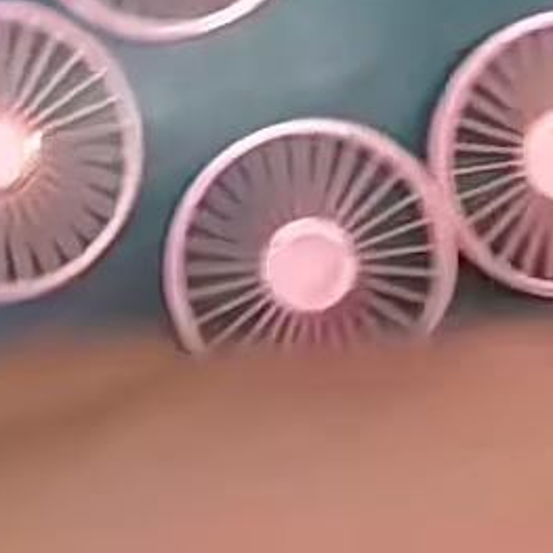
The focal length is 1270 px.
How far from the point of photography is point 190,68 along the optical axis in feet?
1.277

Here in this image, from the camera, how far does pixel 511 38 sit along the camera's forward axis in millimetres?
410

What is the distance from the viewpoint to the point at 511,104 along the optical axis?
411mm

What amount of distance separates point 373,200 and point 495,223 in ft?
0.132

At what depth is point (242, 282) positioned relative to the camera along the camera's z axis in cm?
40.5

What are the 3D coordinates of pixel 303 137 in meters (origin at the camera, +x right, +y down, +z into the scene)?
(0.008, -0.044, 0.401)

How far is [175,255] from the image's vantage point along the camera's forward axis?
0.394 meters

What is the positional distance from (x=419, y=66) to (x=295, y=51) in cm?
4.2

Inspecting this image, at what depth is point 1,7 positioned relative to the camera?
37.4 centimetres

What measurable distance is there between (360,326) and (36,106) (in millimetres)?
125

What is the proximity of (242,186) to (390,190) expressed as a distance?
4.7 centimetres

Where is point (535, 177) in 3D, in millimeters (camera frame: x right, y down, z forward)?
(82, -32, 413)

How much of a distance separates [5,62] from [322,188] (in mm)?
106

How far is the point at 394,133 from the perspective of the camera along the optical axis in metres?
0.410

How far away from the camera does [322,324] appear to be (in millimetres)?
409

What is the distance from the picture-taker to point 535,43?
0.412 metres

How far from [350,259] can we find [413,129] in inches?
1.86

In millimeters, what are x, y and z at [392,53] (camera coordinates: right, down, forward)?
(36, -71, 407)
